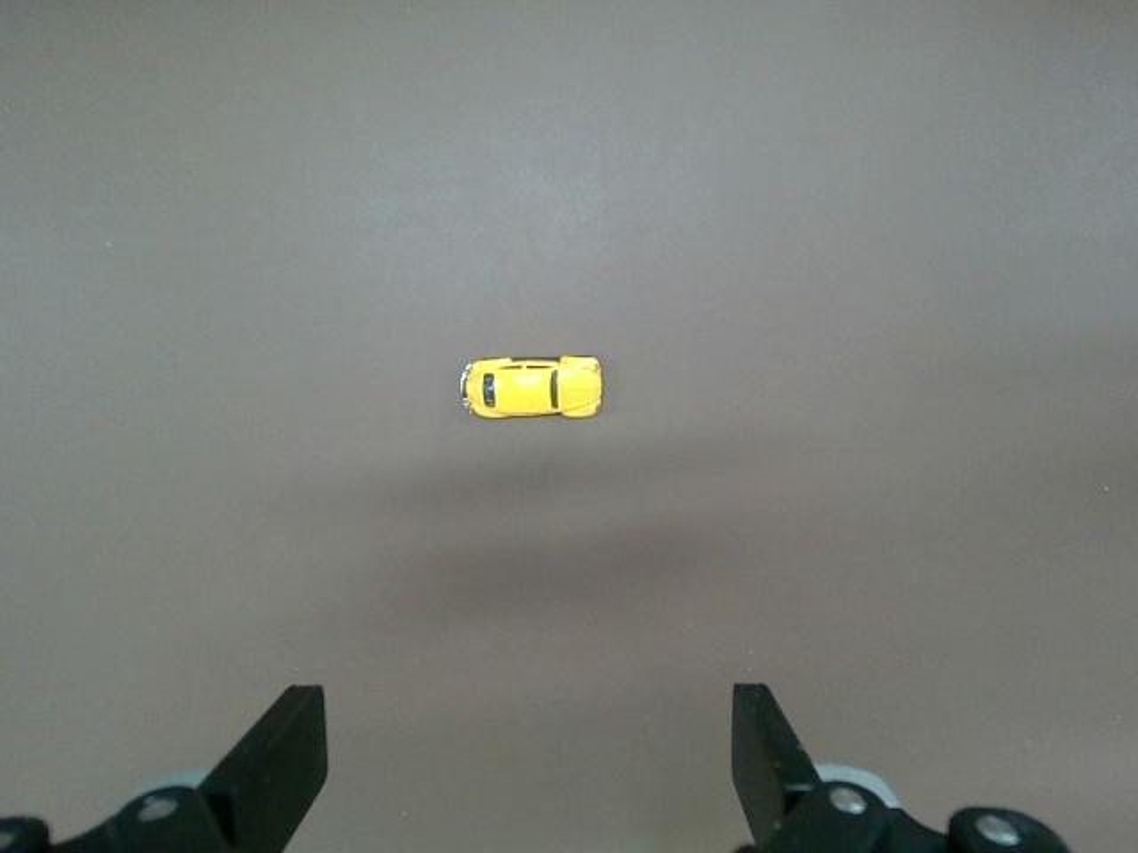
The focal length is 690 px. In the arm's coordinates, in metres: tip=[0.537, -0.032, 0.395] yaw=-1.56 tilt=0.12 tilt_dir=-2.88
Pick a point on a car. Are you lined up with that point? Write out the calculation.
Car: at (530, 388)
Where the gripper would land: (545, 415)
Error right in the picture ≈ -0.011 m
Error up in the picture ≈ 0.023 m
Picture right, in the arm's axes = (cos(yaw), sin(yaw)) = (cos(-1.56), sin(-1.56)) = (0.011, -1.000)
Picture up, in the arm's axes = (-sin(yaw), cos(yaw)) = (1.000, 0.011)
Move = error right · picture right + error up · picture up = -0.011 · (0.011, -1.000) + 0.023 · (1.000, 0.011) = (0.023, 0.011) m
Target = tip + move = (0.537, -0.032) + (0.023, 0.011) = (0.560, -0.021) m
Distance to move = √(0.023² + 0.011²) = 0.025 m
Lined up (within 0.02 m)? 0.025 ≥ 0.02, so no
